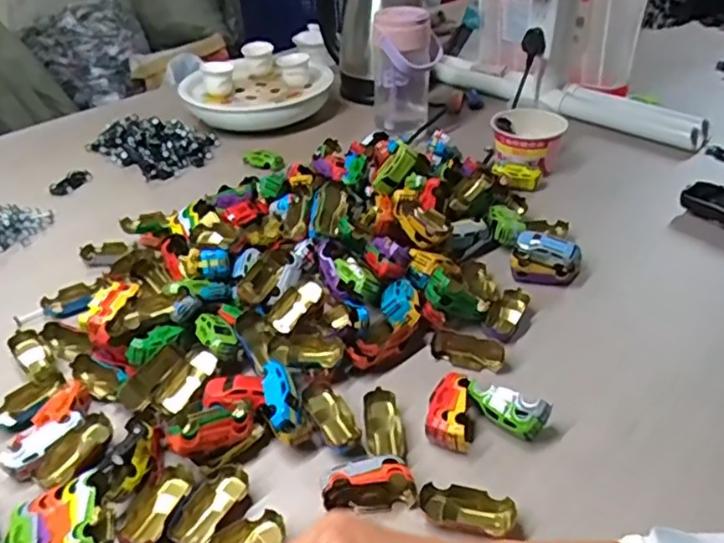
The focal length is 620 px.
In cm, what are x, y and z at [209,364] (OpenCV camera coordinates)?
(-13.3, 8.2, 54.4)

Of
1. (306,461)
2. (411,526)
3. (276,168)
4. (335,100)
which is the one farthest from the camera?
(335,100)

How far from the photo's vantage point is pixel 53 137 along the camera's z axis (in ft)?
3.312

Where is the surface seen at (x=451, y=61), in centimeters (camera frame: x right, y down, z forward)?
(16.5, -38.8, 115.3)

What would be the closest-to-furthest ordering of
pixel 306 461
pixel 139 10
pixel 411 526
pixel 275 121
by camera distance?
pixel 411 526 < pixel 306 461 < pixel 275 121 < pixel 139 10

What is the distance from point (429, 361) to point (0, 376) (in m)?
0.390

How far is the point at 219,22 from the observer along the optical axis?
8.099 ft

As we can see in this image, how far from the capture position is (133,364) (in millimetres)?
544

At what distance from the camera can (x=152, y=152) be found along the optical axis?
36.18 inches

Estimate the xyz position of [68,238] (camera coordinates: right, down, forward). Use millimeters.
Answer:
(-363, -41, 767)

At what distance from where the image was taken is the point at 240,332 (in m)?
0.565

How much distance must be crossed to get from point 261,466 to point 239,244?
254 mm

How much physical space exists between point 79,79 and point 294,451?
2.151m

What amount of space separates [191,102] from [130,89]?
148.2cm

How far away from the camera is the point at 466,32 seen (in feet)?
3.991

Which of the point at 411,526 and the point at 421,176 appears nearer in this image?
the point at 411,526

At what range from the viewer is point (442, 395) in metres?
0.504

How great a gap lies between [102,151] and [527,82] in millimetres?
670

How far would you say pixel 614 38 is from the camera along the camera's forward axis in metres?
0.996

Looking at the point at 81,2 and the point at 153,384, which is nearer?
the point at 153,384

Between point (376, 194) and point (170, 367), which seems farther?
point (376, 194)

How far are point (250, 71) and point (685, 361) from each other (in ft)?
2.621

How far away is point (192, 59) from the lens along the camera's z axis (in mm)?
1621
